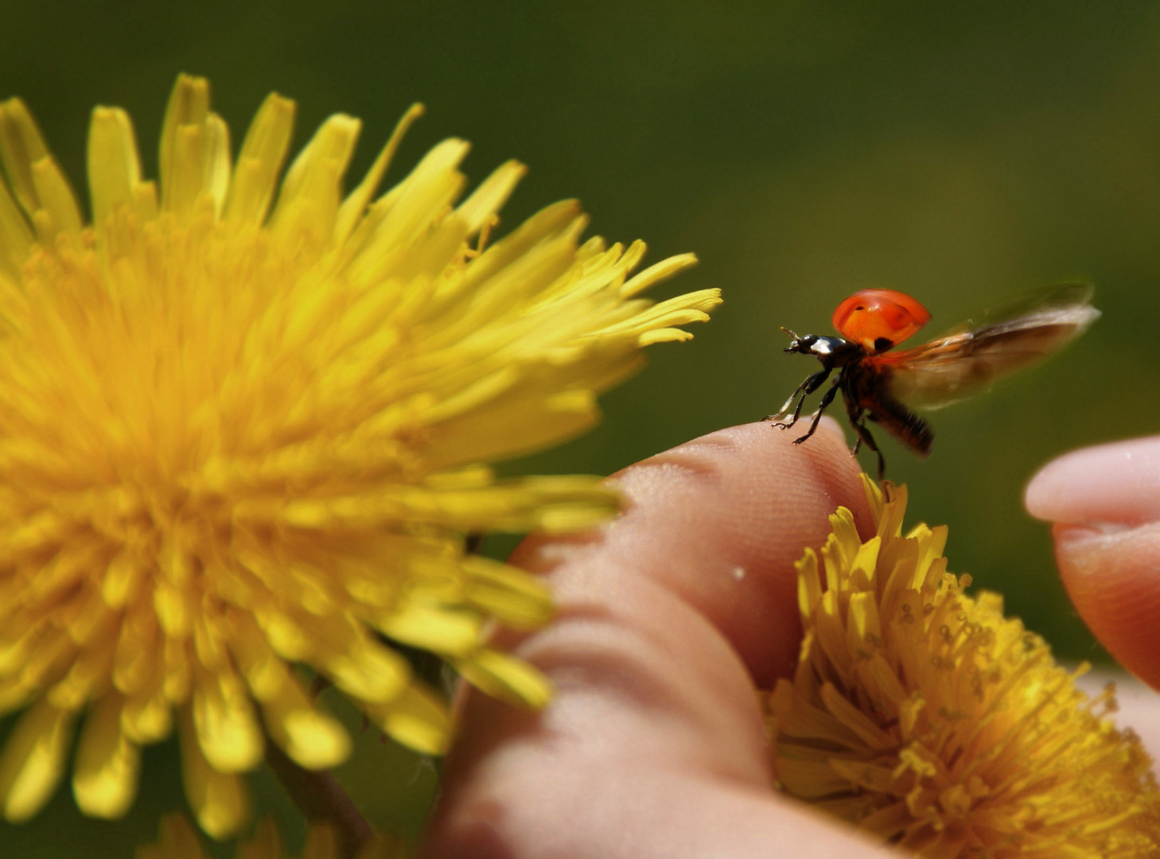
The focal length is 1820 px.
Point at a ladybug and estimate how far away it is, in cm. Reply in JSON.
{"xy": [924, 363], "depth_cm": 8.3}
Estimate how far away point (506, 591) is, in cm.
6.3
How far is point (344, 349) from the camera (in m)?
0.07
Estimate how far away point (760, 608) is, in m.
0.08
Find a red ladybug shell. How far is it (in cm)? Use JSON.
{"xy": [879, 319], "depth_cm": 8.4}
